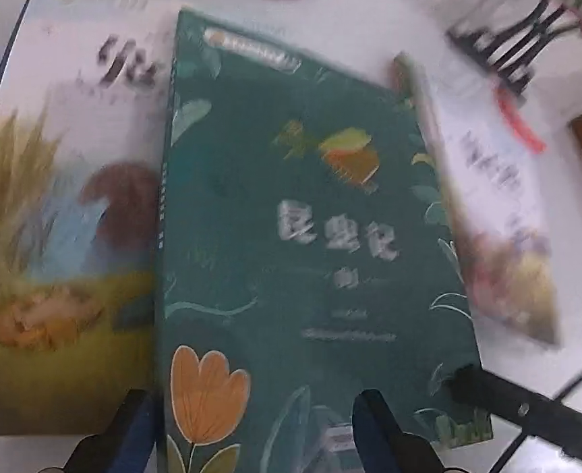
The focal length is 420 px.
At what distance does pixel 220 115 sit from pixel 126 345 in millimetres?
102

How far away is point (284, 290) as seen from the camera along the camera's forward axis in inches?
5.96

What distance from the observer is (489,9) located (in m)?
0.50

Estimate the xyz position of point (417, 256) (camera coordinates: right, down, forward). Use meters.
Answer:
(0.063, 0.009, 0.200)

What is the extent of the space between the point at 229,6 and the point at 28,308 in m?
0.27

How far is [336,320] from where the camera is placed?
0.520 ft

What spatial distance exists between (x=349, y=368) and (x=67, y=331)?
0.10 m

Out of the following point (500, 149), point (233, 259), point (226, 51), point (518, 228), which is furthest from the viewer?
point (500, 149)

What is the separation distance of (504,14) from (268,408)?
0.63 m

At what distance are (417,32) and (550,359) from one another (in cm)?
38.0

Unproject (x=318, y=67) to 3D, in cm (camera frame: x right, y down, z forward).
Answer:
(1.7, -9.7, 22.4)

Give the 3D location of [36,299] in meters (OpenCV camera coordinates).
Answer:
(-0.082, 0.019, 0.115)

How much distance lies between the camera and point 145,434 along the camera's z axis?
0.10m

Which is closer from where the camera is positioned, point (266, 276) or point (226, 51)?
point (266, 276)

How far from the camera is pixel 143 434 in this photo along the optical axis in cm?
9.3

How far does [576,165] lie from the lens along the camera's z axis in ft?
1.97

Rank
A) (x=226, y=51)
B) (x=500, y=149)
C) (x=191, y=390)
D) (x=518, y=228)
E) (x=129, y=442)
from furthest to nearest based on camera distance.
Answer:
(x=500, y=149)
(x=518, y=228)
(x=226, y=51)
(x=191, y=390)
(x=129, y=442)

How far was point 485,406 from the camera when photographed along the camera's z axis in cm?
16.7

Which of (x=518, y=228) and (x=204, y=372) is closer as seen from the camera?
(x=204, y=372)

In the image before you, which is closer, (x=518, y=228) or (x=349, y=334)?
(x=349, y=334)

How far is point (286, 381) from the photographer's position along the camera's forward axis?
13.7 centimetres

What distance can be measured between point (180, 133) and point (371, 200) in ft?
0.31

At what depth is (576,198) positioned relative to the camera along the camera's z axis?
0.53m
